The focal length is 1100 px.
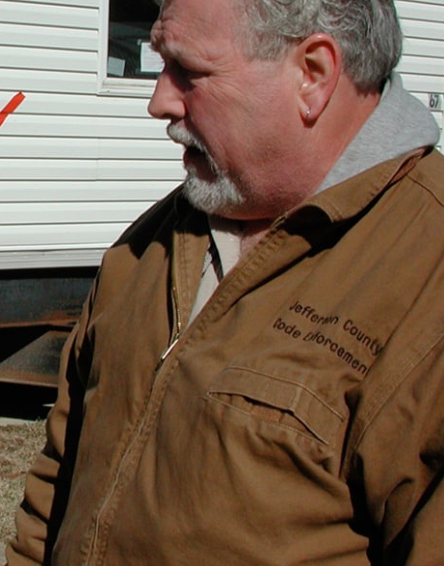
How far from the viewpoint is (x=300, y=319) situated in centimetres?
159

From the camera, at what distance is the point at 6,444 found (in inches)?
234

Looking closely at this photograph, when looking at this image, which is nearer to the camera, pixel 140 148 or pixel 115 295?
pixel 115 295

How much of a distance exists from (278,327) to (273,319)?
26 millimetres

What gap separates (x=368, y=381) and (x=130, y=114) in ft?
16.3

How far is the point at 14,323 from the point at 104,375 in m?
4.13

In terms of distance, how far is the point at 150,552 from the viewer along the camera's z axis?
1.64 m

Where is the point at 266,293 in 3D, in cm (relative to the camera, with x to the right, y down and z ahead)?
(7, 2, 166)

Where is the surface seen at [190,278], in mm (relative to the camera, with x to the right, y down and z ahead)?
(-54, -7, 1853)

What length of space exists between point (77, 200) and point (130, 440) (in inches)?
178

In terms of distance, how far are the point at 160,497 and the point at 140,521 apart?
0.18 ft

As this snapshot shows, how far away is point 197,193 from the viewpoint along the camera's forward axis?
1.86m

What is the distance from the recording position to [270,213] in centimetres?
185

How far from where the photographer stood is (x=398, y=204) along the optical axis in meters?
1.63

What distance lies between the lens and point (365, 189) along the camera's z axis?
163cm

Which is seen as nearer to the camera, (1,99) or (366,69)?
(366,69)

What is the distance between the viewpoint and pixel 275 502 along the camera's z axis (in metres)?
1.53

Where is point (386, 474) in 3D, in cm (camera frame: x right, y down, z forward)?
(21, 25, 145)

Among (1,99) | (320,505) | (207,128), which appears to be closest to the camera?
(320,505)

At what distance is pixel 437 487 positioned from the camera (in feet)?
4.60

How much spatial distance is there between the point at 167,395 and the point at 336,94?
0.55 meters

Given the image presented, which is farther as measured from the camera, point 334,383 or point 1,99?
point 1,99

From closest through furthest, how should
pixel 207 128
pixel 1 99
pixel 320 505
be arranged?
1. pixel 320 505
2. pixel 207 128
3. pixel 1 99
